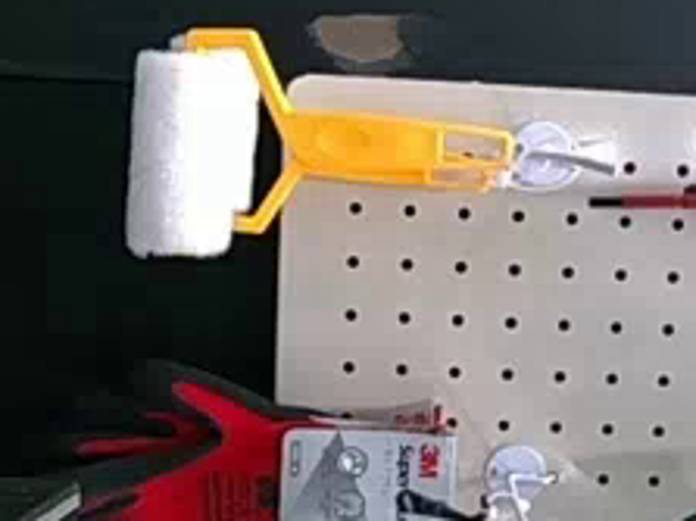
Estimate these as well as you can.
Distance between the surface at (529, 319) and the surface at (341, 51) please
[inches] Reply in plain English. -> Going straight from the surface at (529, 319) to the surface at (341, 51) covers 7.4 inches.
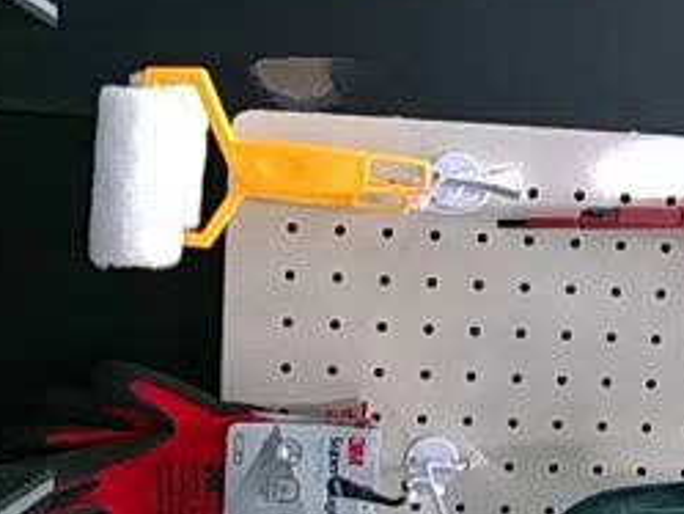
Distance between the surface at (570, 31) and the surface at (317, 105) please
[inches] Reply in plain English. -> Going straight from the surface at (570, 31) to the surface at (317, 105) covers 6.8 inches.
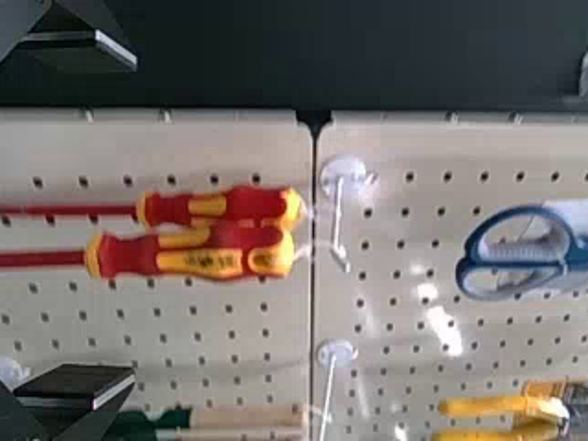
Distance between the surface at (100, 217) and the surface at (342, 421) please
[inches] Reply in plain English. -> Going straight from the surface at (100, 217) to the surface at (342, 421) covers 12.2 inches.
